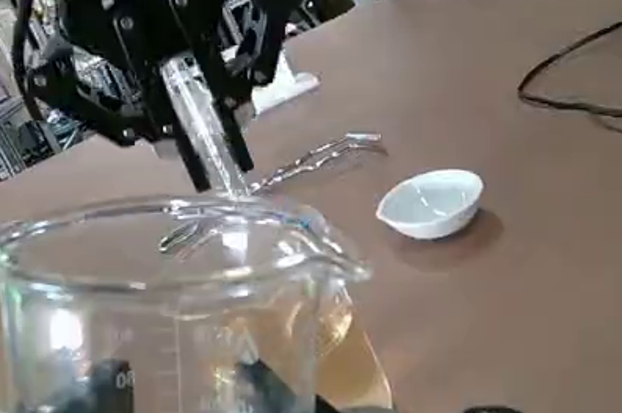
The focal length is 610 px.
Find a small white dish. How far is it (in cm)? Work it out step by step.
Location: (430, 207)
Edge pixels: (379, 204), (478, 204)
Size in the image = 478 - 379 = 99 px
Actual size ≈ 6.5 cm
Distance = focal length · actual size / size in the image = 610 · 6.5 / 99 = 40.1 cm
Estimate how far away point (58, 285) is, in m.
0.116
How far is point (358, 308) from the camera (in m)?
0.361
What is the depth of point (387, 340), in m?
0.324
